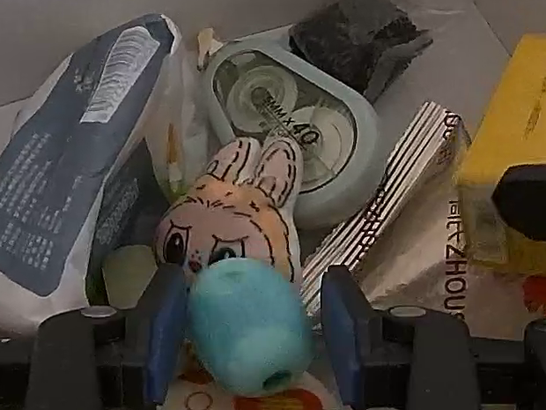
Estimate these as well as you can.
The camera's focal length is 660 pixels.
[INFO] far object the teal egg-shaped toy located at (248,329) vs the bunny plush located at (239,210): bunny plush
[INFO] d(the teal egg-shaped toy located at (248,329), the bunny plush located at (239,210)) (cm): 5.4
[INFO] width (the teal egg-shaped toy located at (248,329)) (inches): 1.1
